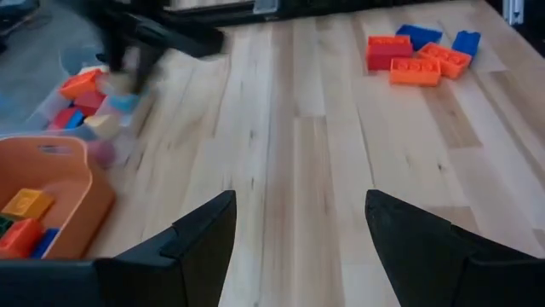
The point at (x=465, y=216): more than 13 centimetres from the lens or not? Yes or no? -> Yes
Which one's nearer, the point at (x=52, y=97) or the point at (x=22, y=83)? -> The point at (x=52, y=97)
Pick the nearer of the point at (x=50, y=213) and the point at (x=337, y=85). -> The point at (x=50, y=213)
